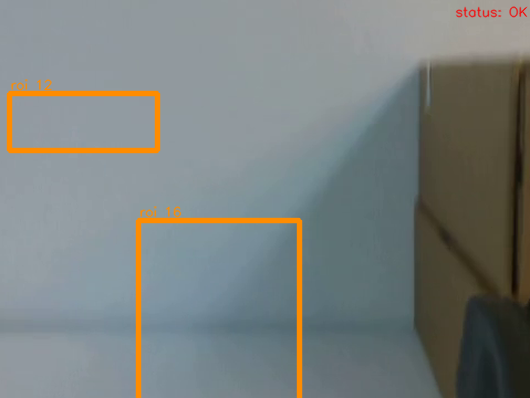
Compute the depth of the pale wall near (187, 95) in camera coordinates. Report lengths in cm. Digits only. 52.4
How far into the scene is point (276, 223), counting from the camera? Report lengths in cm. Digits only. 55.2
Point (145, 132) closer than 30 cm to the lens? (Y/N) N.
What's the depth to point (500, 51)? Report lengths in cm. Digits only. 50.9
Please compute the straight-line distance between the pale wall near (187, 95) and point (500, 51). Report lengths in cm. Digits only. 23.9
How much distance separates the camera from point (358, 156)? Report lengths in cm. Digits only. 53.8
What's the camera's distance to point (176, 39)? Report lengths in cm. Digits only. 51.2
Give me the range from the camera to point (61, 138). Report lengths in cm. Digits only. 53.3
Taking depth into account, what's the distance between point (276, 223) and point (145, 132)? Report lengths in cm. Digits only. 12.9
